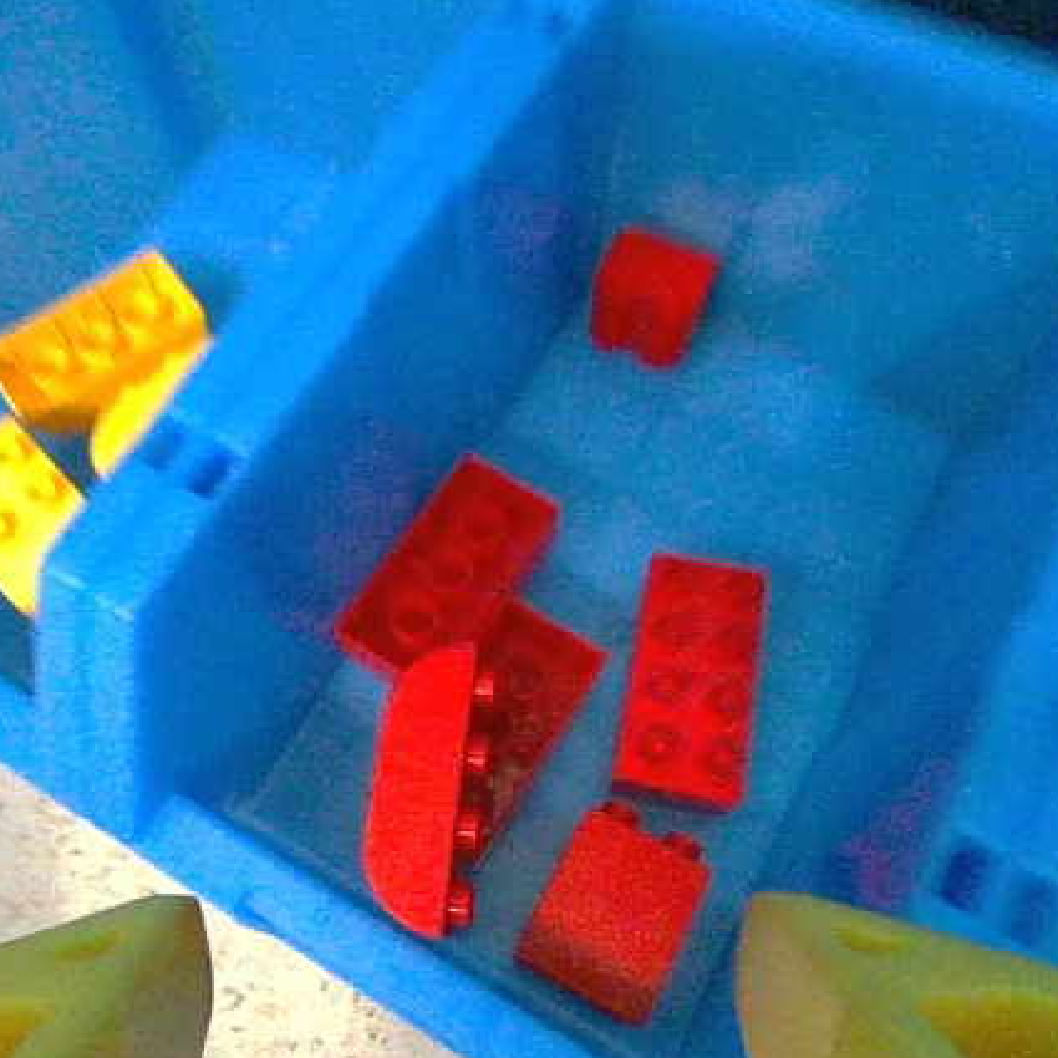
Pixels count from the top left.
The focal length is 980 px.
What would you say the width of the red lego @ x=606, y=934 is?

0.032 meters

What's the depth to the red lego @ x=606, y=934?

0.218 meters

